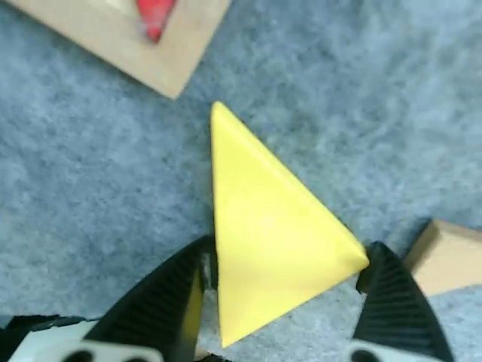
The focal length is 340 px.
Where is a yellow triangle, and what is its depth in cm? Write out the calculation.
Location: (285, 249)
Opposite edges: (214, 224), (336, 219)
Apparent span = sqrt((336 - 214)**2 + (224 - 219)**2) = 122 px
Actual span ~ 3.6 cm
Distance = focal length * actual span / apparent span = 340 * 3.6 / 122 = 10.0 cm
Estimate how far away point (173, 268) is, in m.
0.099
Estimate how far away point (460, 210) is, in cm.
10.0
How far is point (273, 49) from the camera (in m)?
0.082
